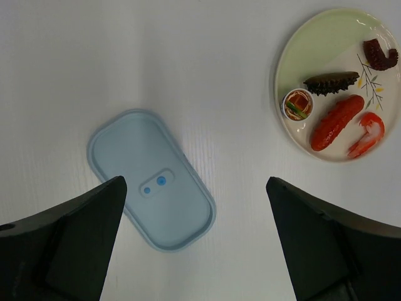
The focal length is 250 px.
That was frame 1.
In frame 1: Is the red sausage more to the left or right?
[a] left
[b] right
[b] right
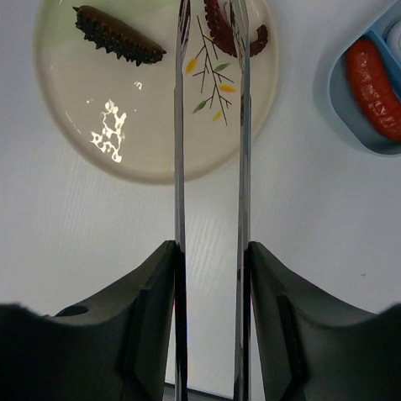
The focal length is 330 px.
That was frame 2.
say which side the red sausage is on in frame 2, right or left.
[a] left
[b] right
[b] right
